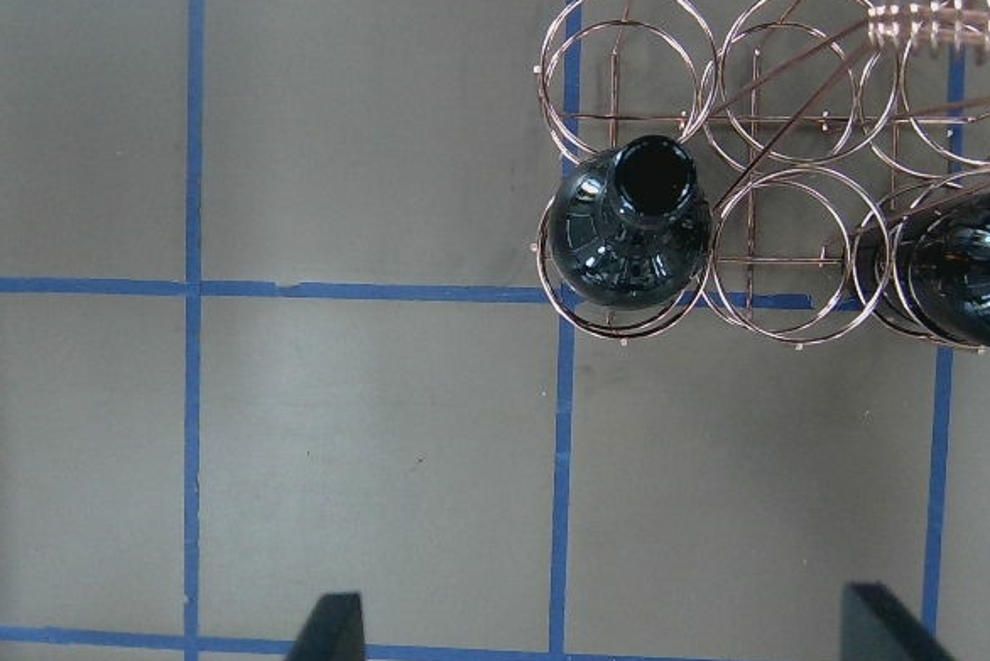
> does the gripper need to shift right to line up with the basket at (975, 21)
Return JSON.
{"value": true}
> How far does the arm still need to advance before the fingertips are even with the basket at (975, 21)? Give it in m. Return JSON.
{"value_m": 0.021}
